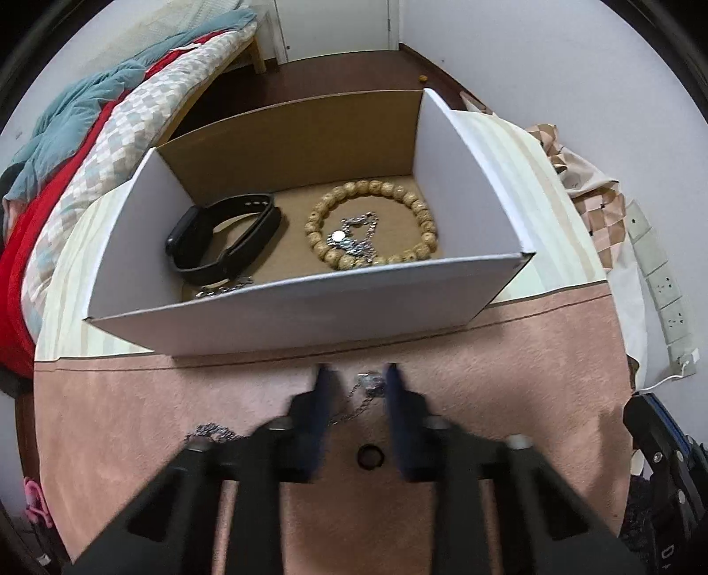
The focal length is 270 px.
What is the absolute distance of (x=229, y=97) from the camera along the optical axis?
1.171 metres

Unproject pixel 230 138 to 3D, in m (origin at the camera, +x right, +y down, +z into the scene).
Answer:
(-0.075, -0.097, 0.129)

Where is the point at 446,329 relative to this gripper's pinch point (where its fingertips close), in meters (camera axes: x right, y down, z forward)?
(0.046, -0.020, 0.002)

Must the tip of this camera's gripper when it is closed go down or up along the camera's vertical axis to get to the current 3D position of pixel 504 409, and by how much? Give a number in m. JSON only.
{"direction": "down", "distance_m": 0.020}

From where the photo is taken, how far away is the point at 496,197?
0.081 m

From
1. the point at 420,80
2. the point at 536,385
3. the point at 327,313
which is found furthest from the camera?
the point at 420,80

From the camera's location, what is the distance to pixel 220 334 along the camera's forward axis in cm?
10.0

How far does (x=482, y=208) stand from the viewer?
3.66 inches

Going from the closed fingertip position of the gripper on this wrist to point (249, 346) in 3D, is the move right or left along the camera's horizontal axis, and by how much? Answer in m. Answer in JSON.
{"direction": "left", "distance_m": 0.050}

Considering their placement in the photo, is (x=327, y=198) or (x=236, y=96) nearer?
(x=327, y=198)

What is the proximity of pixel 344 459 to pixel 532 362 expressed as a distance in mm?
110

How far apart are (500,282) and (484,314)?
2.15 inches

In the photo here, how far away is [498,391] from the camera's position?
119 millimetres

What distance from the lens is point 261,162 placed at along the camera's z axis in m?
0.150

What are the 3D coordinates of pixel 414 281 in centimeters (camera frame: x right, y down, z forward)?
(1.7, -0.5, 7.8)

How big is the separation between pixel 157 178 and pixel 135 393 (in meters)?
0.138

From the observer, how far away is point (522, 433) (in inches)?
4.27

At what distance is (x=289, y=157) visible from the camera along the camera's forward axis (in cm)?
15.0

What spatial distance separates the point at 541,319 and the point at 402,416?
107 mm

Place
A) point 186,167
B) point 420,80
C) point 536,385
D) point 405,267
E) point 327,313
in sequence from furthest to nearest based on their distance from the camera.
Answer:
point 420,80, point 186,167, point 536,385, point 327,313, point 405,267

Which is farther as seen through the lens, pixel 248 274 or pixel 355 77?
pixel 355 77

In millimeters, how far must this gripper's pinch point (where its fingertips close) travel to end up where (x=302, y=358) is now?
27

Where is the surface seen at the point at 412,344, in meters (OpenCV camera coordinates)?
(0.028, 0.022, 0.131)

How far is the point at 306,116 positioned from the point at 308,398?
14.5cm

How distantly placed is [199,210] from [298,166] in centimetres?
6.9

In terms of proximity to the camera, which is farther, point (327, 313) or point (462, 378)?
point (462, 378)

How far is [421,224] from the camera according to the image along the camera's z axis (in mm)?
154
